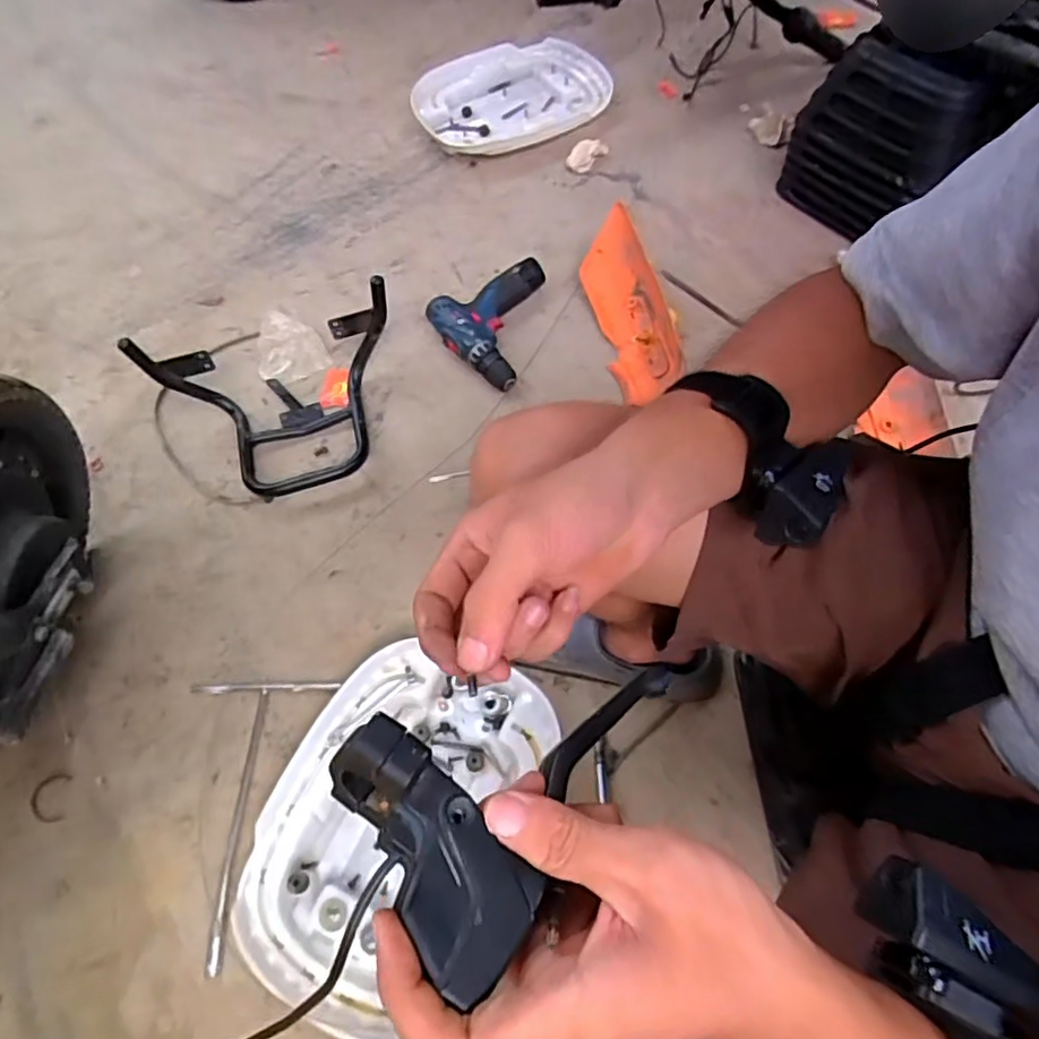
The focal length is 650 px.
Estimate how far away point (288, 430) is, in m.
0.794
